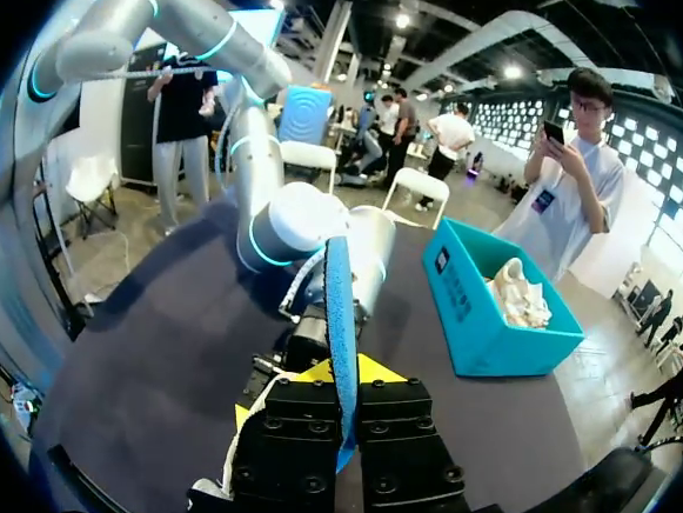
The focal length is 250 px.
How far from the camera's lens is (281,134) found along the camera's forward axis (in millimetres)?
2908

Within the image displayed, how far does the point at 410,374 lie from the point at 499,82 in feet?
25.429

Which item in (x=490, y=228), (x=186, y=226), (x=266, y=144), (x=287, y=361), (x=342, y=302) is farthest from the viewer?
(x=490, y=228)

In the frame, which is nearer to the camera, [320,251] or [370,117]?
[320,251]

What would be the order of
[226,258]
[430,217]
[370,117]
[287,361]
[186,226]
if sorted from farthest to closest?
[430,217], [370,117], [186,226], [226,258], [287,361]

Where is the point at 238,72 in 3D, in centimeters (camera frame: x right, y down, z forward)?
(-21.8, -38.4, 37.6)

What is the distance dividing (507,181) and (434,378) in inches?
278.07

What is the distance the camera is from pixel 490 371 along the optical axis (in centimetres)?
35.6

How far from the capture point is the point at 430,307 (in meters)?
0.507

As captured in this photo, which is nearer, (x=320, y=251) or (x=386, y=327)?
(x=320, y=251)

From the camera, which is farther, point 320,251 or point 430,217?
point 430,217

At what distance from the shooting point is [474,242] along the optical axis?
0.617 metres

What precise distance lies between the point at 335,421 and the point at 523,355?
17.22 inches

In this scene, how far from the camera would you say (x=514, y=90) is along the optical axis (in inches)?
172.76

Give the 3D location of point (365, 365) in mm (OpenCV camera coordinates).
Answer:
(10, 48, 102)

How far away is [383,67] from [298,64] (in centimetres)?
237.1

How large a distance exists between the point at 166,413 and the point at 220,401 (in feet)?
0.264

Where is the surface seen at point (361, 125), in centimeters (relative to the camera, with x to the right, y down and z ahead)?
(26.2, -181.5, 307.6)

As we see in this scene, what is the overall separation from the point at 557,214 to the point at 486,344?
721 mm

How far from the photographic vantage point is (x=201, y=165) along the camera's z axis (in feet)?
5.139

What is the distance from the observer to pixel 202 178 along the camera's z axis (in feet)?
5.366

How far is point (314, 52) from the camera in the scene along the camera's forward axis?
4.392 metres

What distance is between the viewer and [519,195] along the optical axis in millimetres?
5271
